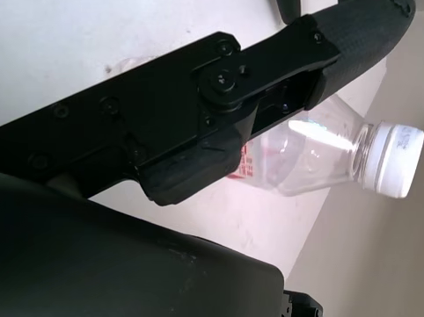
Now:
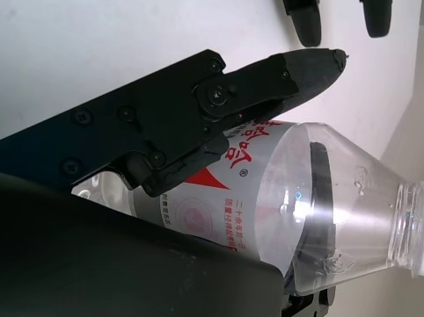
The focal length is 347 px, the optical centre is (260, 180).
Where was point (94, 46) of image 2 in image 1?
[127, 16]
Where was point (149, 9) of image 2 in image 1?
out of view
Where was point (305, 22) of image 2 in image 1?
[288, 1]
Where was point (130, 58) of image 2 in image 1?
[152, 27]
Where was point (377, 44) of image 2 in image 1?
hidden
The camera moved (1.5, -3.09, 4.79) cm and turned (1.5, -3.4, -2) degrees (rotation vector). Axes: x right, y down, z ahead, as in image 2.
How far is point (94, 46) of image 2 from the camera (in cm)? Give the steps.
In image 1: (127, 16)
Lens distortion: small
With the camera's turn undone = (127, 16) rotated by (-1.5, 3.4, 2) degrees = (157, 26)
Parallax in x = 157 - 94 = 63 px
Pixels from centre = 157 - 260 = -103 px
Depth = (focal length * move right - pixels from centre * move ahead) / parallax = (347 * 1.5 - (-103) * 4.79) / 63 = (520.5 - (-493.37)) / 63 = 1013.87 / 63 = 16.1 cm
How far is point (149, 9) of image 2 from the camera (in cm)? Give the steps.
In image 1: out of view, so can't triangulate
Depth by eye ≈ 17.8 cm
